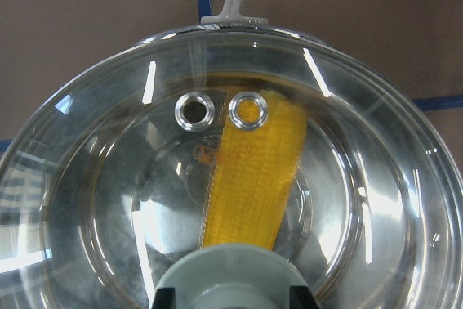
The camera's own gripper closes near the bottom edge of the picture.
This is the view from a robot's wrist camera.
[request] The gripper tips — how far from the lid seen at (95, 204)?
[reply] The straight-line distance between the gripper tips and the lid seen at (95, 204) is 137 mm.
